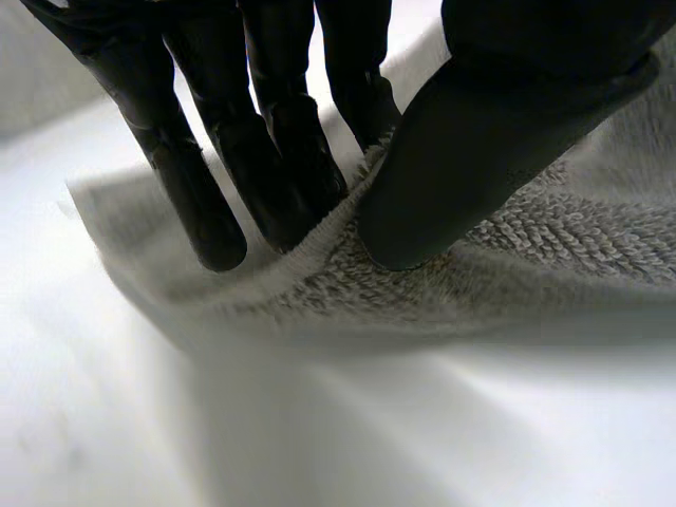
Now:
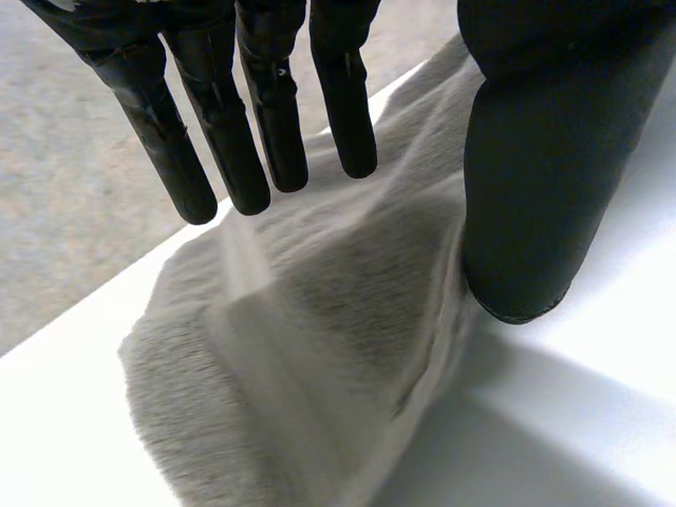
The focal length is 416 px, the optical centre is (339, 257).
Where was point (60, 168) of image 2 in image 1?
out of view
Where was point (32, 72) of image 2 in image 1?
out of view
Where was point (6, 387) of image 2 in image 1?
out of view
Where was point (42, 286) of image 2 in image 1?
out of view
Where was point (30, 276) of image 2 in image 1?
out of view
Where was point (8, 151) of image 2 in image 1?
out of view
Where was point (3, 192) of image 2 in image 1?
out of view
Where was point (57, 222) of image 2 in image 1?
out of view
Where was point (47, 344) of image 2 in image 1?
out of view
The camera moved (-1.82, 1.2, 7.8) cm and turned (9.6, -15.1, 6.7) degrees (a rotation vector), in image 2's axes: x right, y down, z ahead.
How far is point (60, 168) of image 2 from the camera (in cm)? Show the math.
Match in image 1: out of view, so can't triangulate
Depth ≈ 54.1 cm
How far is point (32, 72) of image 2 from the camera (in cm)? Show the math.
Match in image 1: out of view, so can't triangulate
Depth ≈ 51.0 cm
